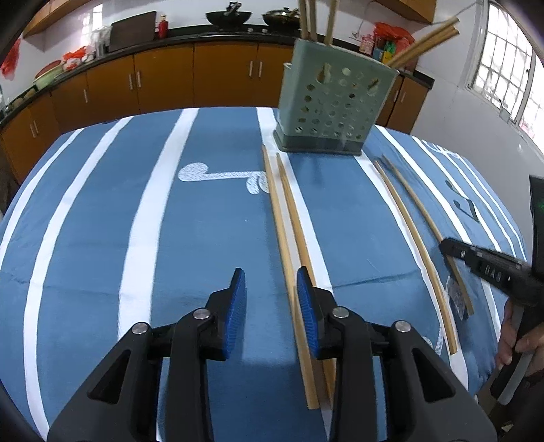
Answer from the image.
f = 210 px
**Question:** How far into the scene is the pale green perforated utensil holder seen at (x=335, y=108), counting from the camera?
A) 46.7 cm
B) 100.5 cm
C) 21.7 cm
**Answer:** C)

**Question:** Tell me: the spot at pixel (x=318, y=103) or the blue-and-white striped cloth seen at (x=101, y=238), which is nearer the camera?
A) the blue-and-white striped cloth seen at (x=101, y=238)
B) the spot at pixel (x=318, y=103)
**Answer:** A)

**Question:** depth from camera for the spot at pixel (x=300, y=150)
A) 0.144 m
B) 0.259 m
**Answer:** B)

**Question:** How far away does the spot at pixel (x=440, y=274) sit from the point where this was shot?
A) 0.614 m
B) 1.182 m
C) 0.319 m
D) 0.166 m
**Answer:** D)

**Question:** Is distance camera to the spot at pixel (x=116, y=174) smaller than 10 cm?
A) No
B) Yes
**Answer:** A)

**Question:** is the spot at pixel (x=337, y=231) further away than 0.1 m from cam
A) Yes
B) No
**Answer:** A)

